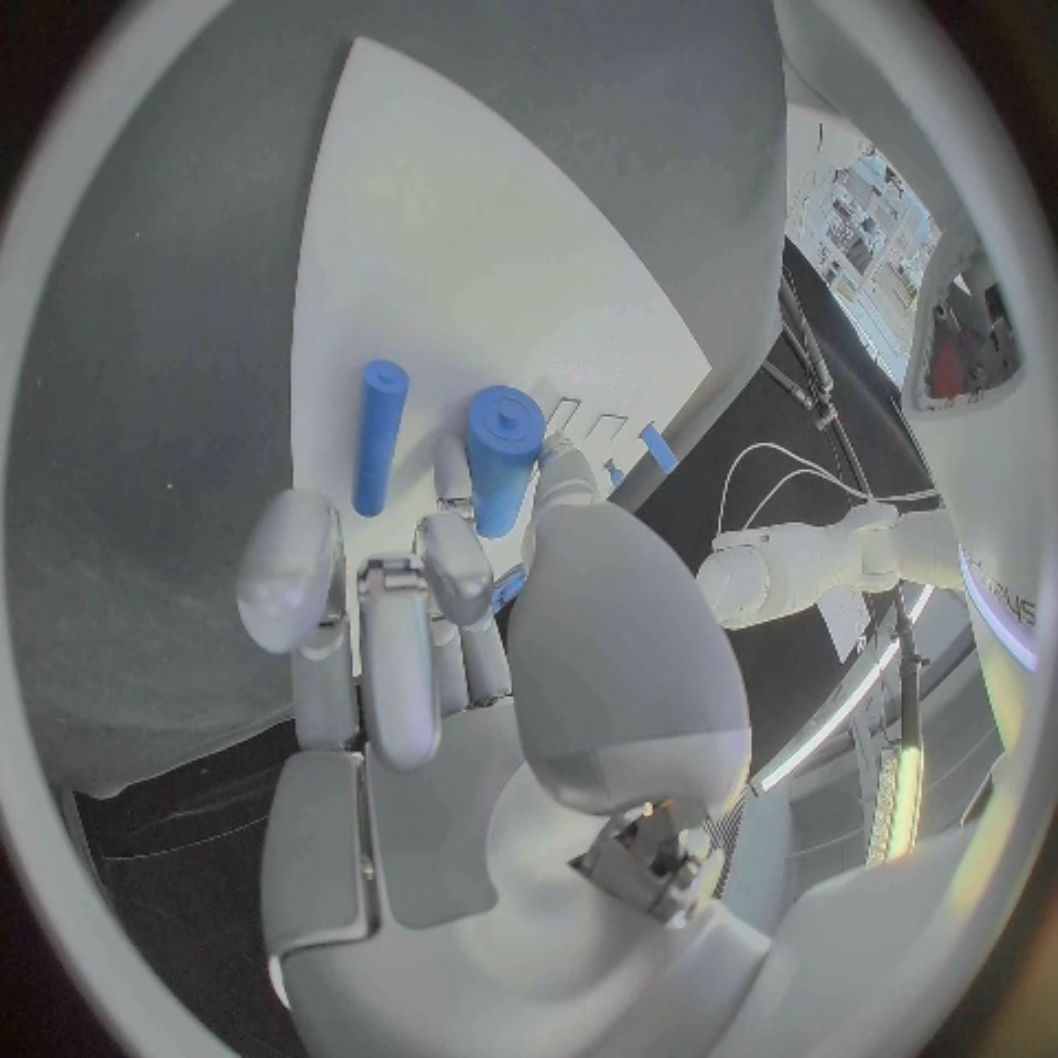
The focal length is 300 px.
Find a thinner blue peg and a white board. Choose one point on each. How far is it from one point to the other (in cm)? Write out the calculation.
Thinner blue peg: at (378, 433), depth: about 8.3 cm
White board: at (510, 245), depth: about 7.6 cm
Gap across the image: about 6.2 cm
Depth gap = 8.3 - 7.6 = 0.7 cm
Straight-line distance = sqrt(gap across the image^2 + depth gap^2) = sqrt(6.2^2 + 0.7^2) = 6.2 cm
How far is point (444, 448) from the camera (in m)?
0.123
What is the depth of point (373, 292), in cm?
6.4
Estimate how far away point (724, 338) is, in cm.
24.2
